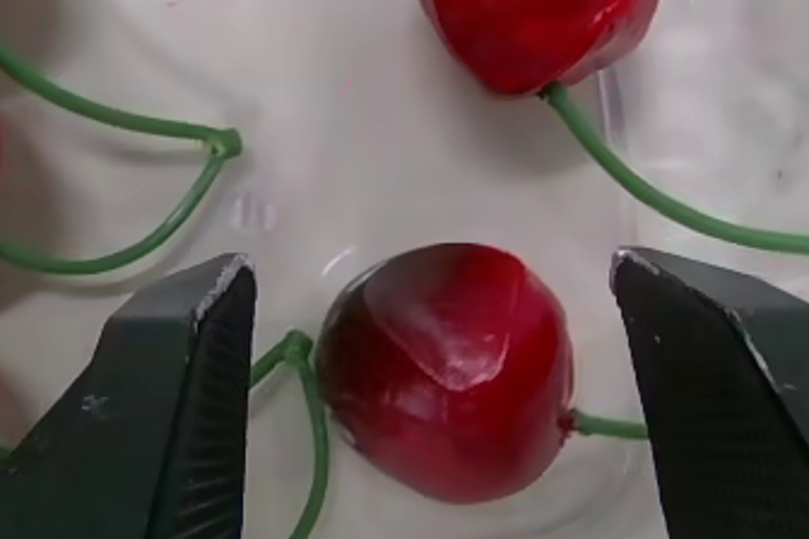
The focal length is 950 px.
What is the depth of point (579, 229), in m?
0.128
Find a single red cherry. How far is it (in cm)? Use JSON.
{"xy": [451, 371], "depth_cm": 9.9}
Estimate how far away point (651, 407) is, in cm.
10.8
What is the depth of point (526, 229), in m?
0.128
